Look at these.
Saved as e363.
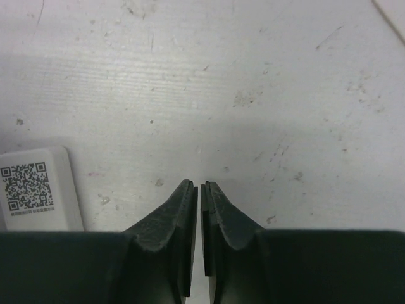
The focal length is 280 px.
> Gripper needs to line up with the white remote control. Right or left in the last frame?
left
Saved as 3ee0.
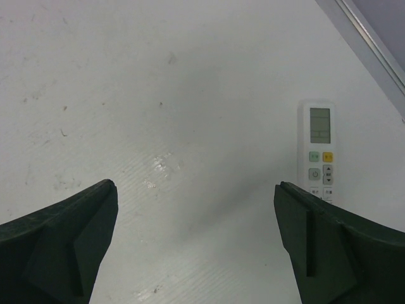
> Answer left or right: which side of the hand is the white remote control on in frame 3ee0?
right
